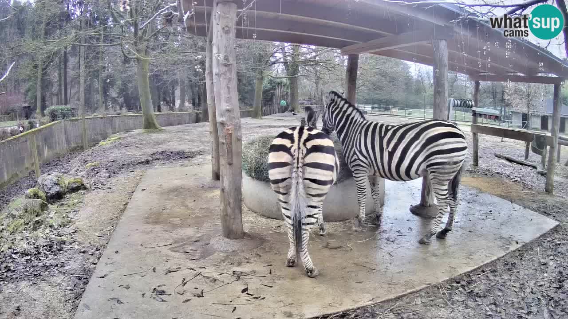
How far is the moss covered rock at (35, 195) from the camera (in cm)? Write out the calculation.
Opposite edges: (24, 192), (46, 197)
Real span: about 38.6 cm
Span in the image = sqrt((46 - 24)^2 + (197 - 192)^2) = 23 px
Focal length: about 350 px
Distance from the camera = focal length * real span / span in the image = 350 * 38.6 / 23 = 587.4 cm
